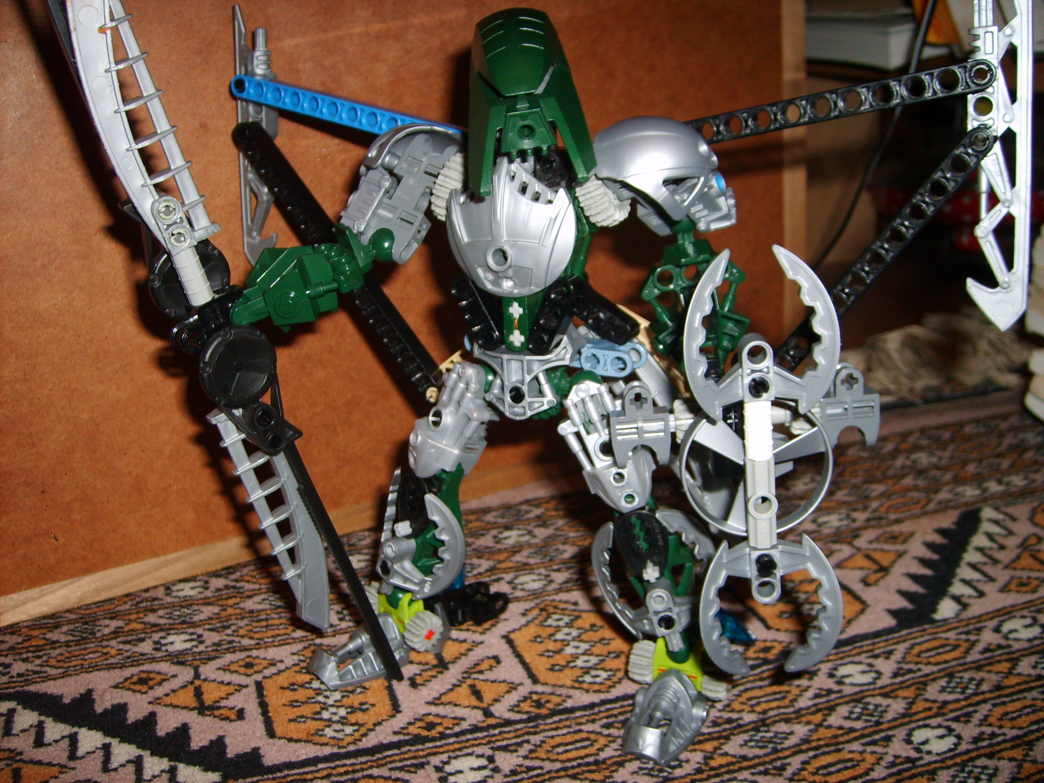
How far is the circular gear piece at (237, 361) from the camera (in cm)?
30.5
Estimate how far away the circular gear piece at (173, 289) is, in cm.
30.7
